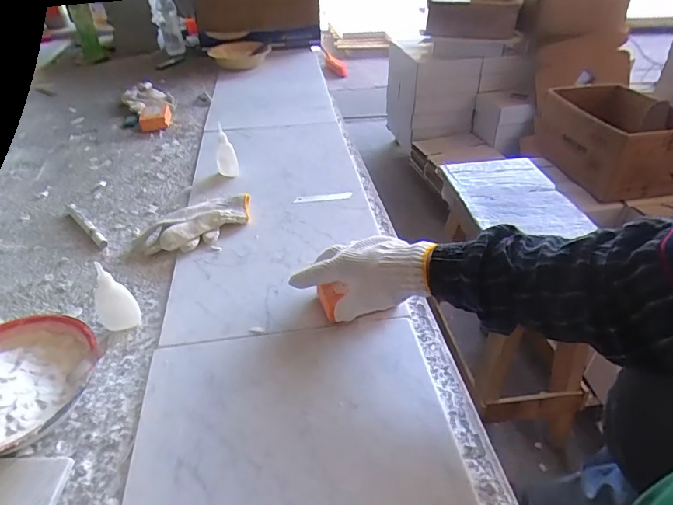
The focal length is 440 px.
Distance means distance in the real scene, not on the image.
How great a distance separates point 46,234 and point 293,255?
1.314ft

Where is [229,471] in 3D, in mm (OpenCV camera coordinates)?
(-96, 198, 400)

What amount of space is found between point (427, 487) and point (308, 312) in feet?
0.774

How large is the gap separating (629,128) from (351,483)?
4.726 ft

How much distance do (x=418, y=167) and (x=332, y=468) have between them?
178.9cm

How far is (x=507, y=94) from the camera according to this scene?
2.065 metres

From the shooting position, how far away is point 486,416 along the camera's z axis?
3.500 feet

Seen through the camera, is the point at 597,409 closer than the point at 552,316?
No

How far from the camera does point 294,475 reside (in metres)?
0.395

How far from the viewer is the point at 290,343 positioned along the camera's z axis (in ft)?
1.683

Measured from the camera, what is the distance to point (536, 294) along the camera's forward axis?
38.2 cm

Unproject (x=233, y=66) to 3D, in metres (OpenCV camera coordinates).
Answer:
(-0.287, -0.519, 1.238)

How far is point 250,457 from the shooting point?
0.409 m

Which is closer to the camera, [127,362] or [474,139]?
[127,362]

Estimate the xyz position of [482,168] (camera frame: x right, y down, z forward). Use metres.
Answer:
(0.388, -0.221, 1.177)

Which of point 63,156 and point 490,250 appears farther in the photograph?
point 63,156

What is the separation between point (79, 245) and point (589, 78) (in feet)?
6.347

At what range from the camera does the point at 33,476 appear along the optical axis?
1.306 feet

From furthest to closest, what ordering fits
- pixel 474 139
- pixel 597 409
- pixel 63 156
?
pixel 474 139 > pixel 597 409 > pixel 63 156

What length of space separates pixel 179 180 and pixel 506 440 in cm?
110.6

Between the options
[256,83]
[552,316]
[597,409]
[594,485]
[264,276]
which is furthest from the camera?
[597,409]

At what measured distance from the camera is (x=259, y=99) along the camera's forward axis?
102.2 centimetres

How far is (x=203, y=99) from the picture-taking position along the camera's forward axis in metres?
1.079
